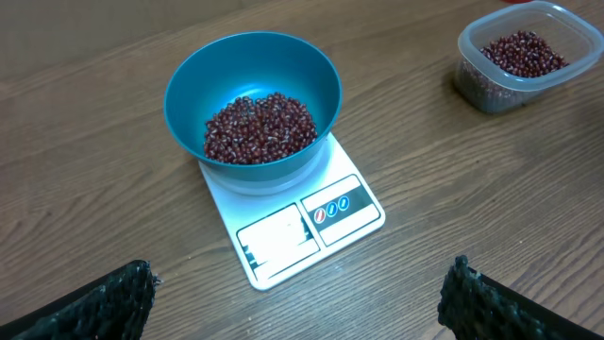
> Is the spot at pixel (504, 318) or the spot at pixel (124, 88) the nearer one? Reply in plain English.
Should be the spot at pixel (504, 318).
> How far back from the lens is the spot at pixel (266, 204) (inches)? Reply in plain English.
Its depth is about 12.6 in.
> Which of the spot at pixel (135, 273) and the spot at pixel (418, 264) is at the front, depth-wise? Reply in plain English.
The spot at pixel (135, 273), it seems.
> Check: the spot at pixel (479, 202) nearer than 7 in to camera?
no
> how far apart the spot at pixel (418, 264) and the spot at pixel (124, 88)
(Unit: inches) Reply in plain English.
17.7 in or so.
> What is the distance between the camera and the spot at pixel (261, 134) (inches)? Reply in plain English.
Around 12.4 in.
